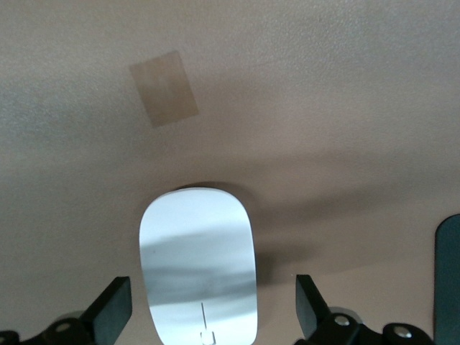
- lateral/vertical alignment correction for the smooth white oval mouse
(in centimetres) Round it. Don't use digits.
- Left: one centimetre, up: two centimetres
